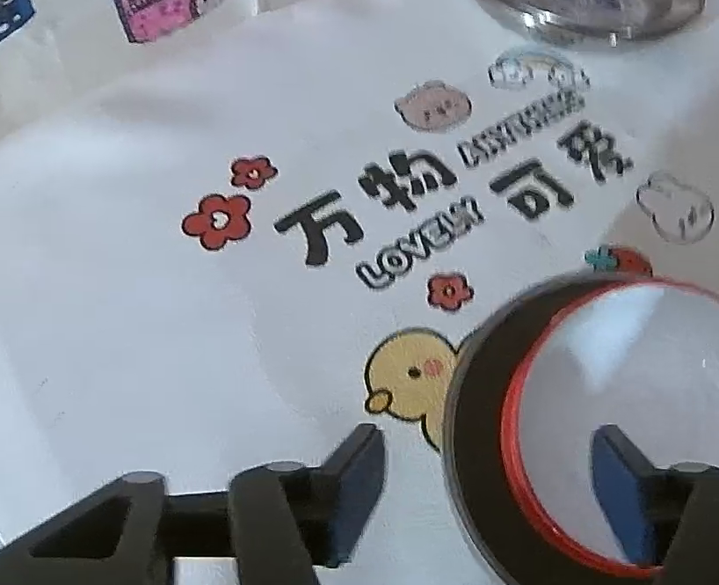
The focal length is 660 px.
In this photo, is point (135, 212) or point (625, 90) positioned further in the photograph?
point (625, 90)

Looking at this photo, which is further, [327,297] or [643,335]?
[327,297]

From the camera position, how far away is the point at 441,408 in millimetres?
243

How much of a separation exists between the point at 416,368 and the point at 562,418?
3.19 inches

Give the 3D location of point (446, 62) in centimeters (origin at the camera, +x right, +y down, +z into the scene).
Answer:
(4.6, -13.0, 35.3)

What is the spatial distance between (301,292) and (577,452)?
0.443 ft

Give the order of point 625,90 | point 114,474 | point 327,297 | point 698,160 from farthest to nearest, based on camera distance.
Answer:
point 625,90
point 698,160
point 327,297
point 114,474

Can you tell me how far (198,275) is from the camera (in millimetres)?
274

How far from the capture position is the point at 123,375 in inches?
9.84

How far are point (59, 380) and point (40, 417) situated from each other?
17 mm

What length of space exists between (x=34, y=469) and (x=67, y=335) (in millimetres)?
58

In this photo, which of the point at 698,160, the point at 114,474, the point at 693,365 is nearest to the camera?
the point at 693,365

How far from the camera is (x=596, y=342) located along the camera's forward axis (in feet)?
0.61

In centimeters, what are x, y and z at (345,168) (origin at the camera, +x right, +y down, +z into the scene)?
(-0.7, -5.8, 30.8)

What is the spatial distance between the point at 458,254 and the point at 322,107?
0.11 metres

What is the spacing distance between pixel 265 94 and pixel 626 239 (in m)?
0.20

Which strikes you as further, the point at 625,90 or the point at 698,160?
the point at 625,90

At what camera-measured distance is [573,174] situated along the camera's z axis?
30.8 cm

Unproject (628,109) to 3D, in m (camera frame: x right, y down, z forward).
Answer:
(0.147, -0.103, 0.335)

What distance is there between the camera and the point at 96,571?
71 mm

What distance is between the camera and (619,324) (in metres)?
0.19

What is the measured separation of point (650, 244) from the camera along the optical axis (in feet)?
0.93

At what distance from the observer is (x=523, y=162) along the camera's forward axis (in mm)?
311
